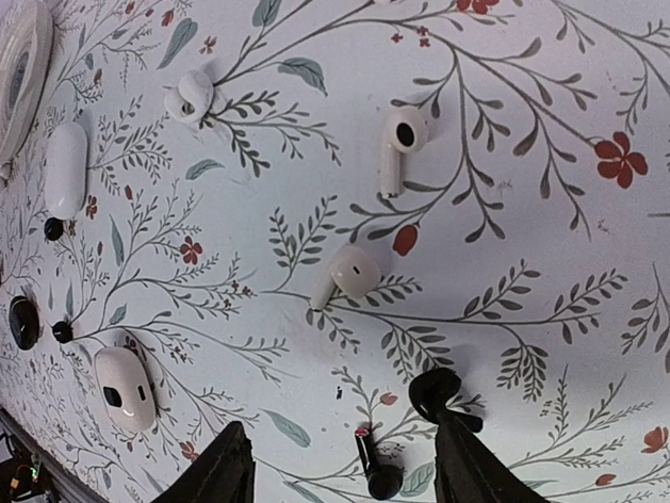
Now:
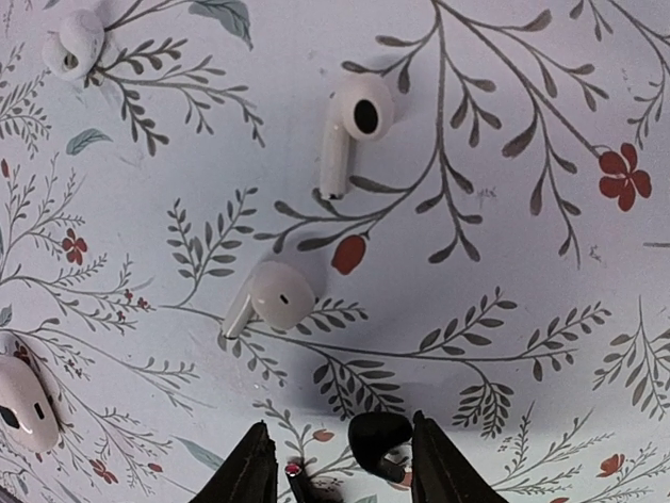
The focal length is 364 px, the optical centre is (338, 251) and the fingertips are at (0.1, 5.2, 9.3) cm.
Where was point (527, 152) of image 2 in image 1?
[533, 150]
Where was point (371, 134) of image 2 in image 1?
[410, 147]
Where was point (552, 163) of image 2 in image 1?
[554, 156]
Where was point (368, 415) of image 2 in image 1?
[426, 375]
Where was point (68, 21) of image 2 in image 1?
[186, 79]
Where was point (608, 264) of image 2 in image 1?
[617, 235]
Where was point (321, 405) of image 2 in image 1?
[387, 369]
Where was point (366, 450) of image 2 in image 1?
[428, 398]
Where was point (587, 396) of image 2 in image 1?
[618, 361]
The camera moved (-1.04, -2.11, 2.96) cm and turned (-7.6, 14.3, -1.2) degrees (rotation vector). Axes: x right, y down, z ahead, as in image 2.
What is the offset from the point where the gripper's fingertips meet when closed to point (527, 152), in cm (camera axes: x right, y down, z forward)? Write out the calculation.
Same point in image 1: (533, 150)
Lens distortion: too large to triangulate
Depth by eye ≈ 8.1 cm
Right of the camera ≈ 4.7 cm
Down from the camera ≈ -2.5 cm
From the fingertips = (right, down, depth) - fingertips = (4.7, -2.5, 8.1) - (0.1, 5.2, 9.3) = (4.6, -7.7, -1.2) cm
Would closing now pinch that exact spot? no
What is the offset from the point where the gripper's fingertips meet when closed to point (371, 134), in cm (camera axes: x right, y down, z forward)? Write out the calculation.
Same point in image 1: (410, 147)
Lens distortion: small
Without the rotation = (410, 147) rotated by (7.6, -14.3, 1.2) degrees = (322, 95)
Disparity in x = 322 - 371 = -49 px
Pixels from centre = 322 - 338 = -16 px
Depth = (focal length * move right - pixels from centre * move ahead) / disparity = (364 * (-1.04) - (-16) * 2.96) / (-49) = (-378.56 - (-47.36)) / (-49) = -331.2 / (-49) = 6.8 cm
Right of the camera = (x - centre x) * depth / focal length = (371 - 338) * 6.8 / 364 = 0.6 cm
Down from the camera = (y - centre y) * depth / focal length = (134 - 251) * 6.8 / 364 = -2.2 cm
From the fingertips = (right, down, depth) - fingertips = (0.6, -2.2, 6.8) - (0.1, 5.2, 9.3) = (0.5, -7.4, -2.5) cm
Would closing now pinch that exact spot? no
